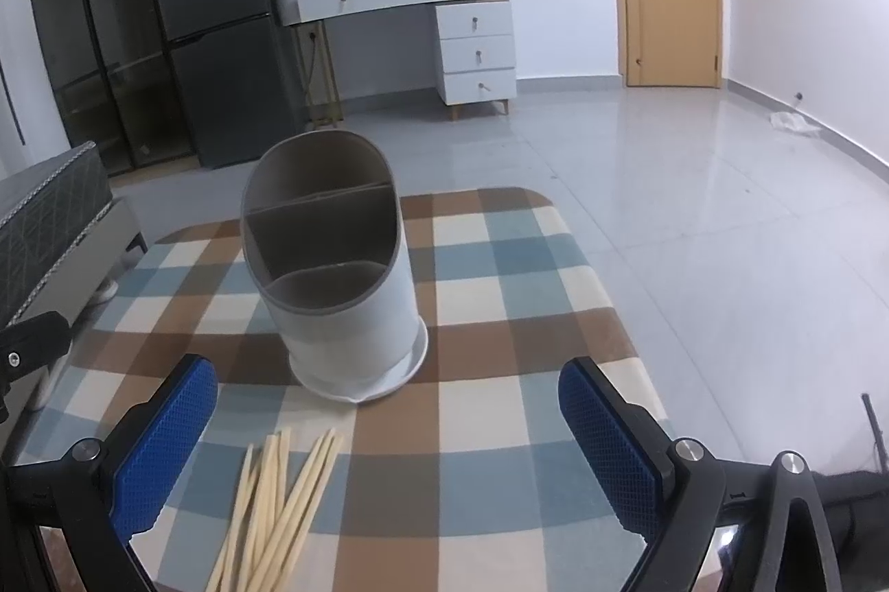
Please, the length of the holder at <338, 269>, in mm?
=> Roughly 206 mm
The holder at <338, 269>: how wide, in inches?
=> Roughly 4.1 in
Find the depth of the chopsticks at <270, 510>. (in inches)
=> Roughly 9.2 in
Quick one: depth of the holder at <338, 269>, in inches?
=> Roughly 10.7 in
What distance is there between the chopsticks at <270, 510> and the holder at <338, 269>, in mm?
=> Roughly 174 mm
